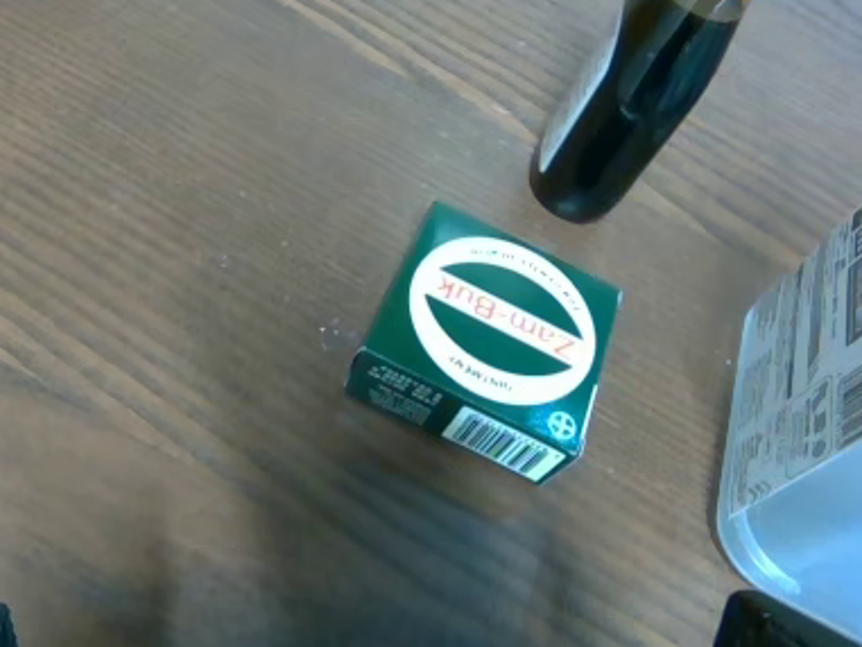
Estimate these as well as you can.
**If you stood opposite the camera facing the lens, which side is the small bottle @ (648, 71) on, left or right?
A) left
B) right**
A

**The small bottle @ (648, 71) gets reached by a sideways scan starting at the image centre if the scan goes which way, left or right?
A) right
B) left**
A

